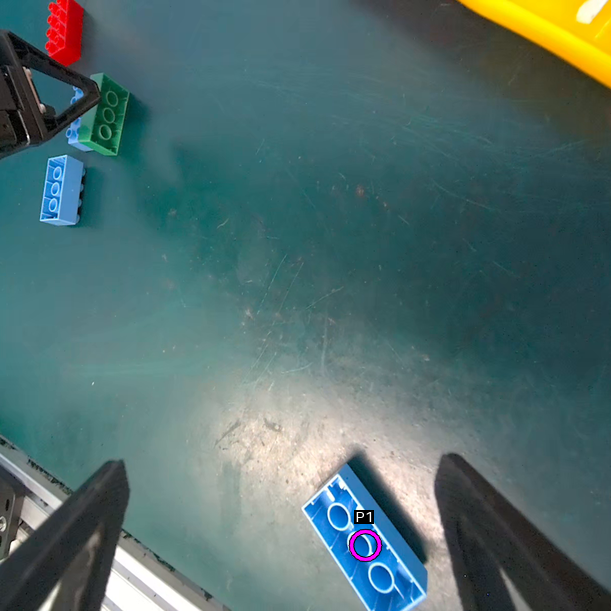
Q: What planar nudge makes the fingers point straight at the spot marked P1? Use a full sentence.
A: The alignment correction needed for the spot marked P1 in the gripper's own frame is 2.2 inches to the right and 4.7 inches down.
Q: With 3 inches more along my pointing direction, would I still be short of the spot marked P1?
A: no
